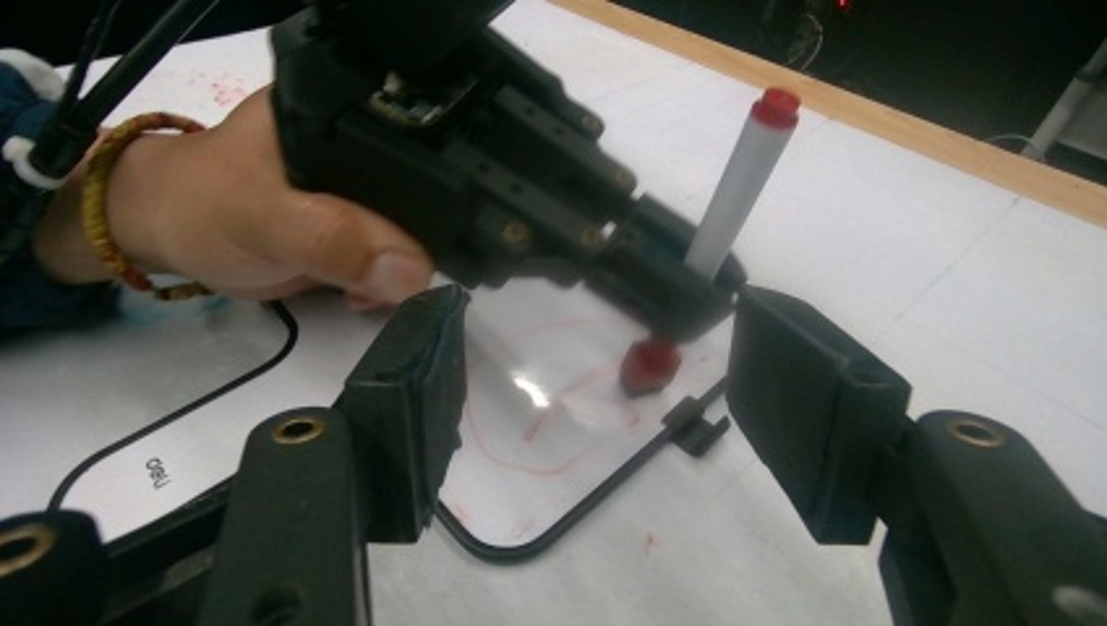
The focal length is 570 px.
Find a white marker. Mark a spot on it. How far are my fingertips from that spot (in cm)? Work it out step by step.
Where the fingertips would meet: pixel (597, 345), depth ≈ 11.2 cm
White marker: pixel (771, 123), depth ≈ 13.0 cm
Forward = object depth − fingertip depth = 13.0 − 11.2 = 1.8 cm
Right of the fingertips ≈ 4.1 cm
Down from the fingertips ≈ -5.0 cm
Distance = √(forward² + right² + down²) = √(1.8² + 4.1² + (-5.0)²) = 6.7 cm
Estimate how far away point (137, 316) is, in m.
0.24
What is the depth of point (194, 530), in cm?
6.4
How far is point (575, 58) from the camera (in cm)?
44.8
